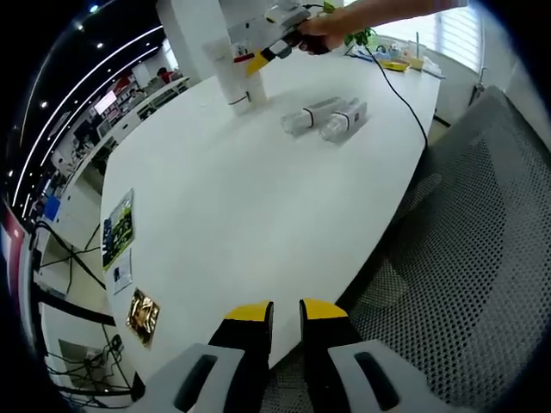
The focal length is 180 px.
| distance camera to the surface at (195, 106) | 19.0 inches |
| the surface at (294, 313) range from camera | 5.4 inches |
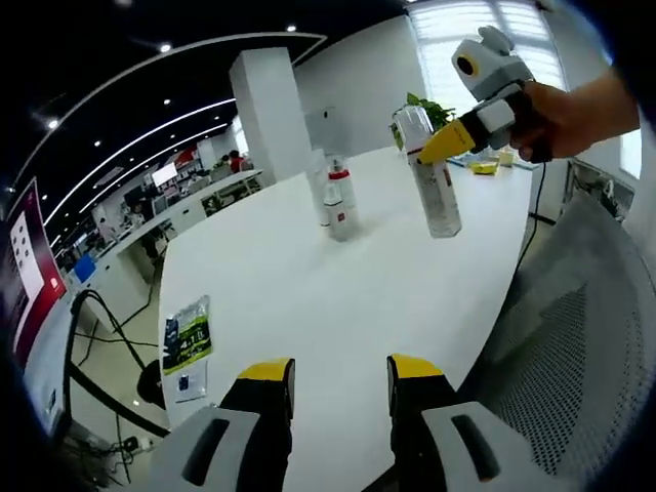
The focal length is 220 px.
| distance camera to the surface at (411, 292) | 11.3 inches |
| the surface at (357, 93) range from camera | 93.6 inches |
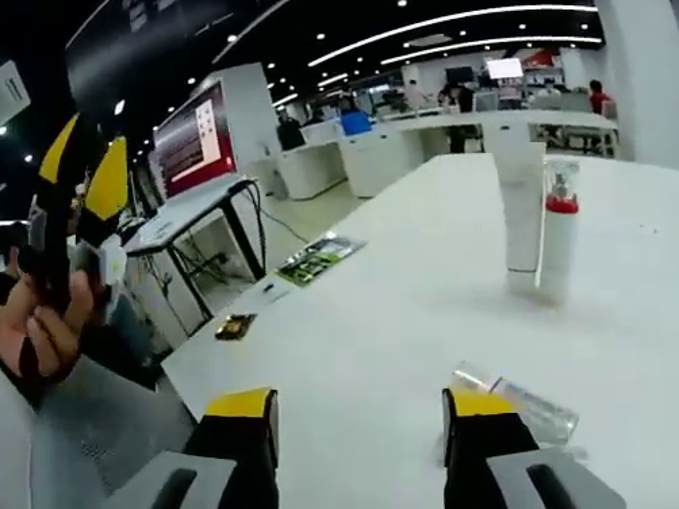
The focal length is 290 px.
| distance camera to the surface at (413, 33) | 169.0 inches |
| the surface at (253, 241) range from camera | 80.5 inches |
